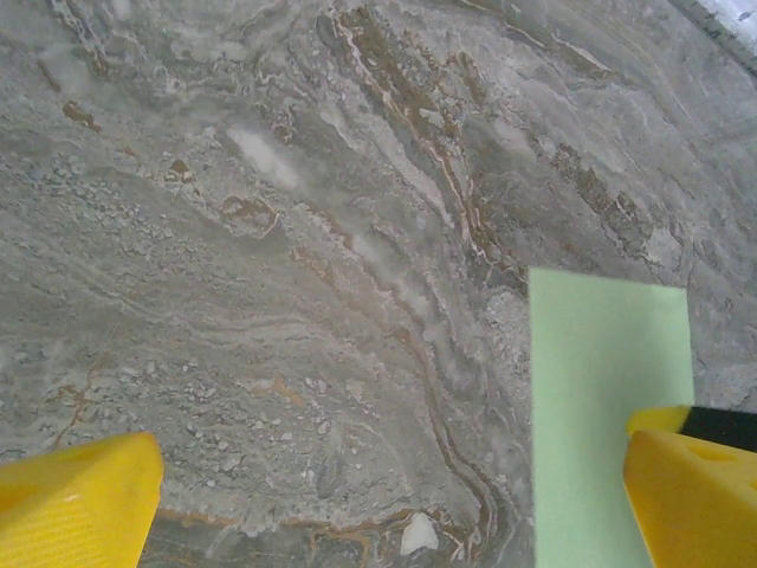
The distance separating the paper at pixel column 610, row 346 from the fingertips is 0.264 m.
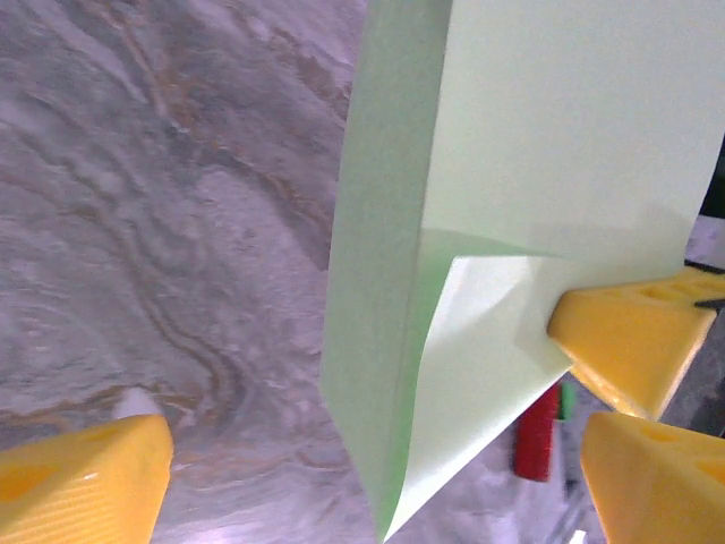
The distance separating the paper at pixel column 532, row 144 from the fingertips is 0.081 m.
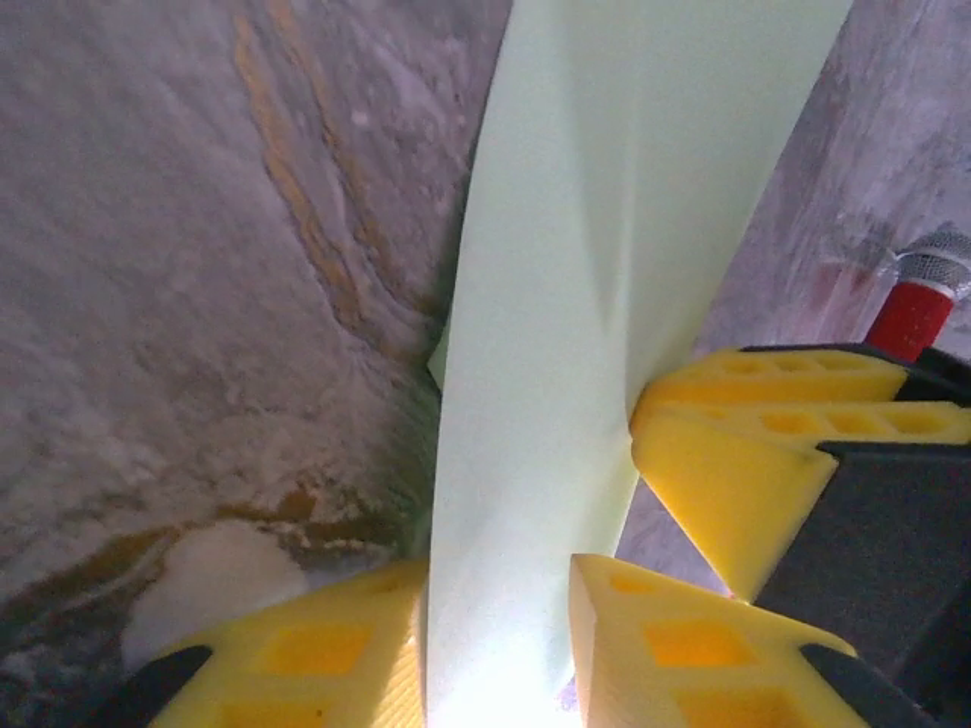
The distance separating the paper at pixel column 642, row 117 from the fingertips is 0.079 m.
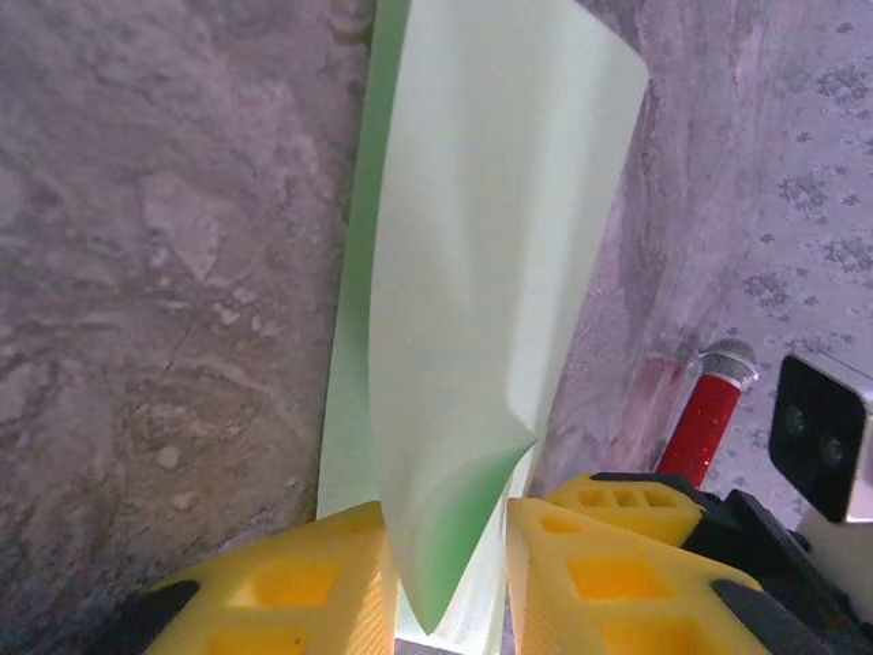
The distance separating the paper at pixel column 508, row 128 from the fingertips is 0.071 m.
